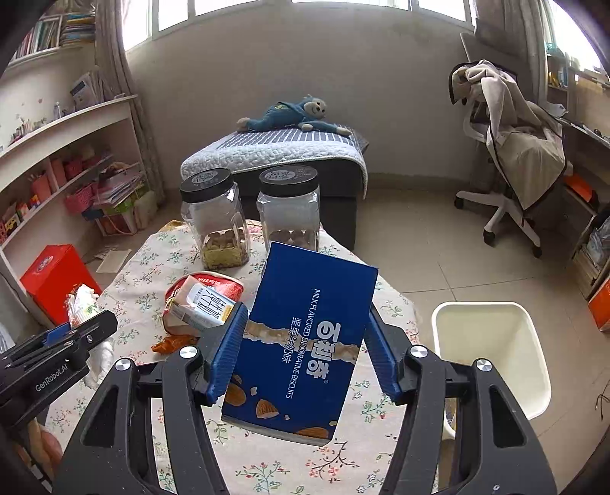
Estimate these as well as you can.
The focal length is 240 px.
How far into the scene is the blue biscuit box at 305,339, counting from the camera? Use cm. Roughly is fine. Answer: 10 cm.
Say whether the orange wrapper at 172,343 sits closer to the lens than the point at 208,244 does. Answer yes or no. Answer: Yes.
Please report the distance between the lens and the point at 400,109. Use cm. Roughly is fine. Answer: 98 cm.
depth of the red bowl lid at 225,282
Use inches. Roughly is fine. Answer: 13 in.
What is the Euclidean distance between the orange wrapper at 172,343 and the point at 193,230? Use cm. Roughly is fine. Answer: 19 cm.
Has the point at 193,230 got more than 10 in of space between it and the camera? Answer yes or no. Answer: Yes.
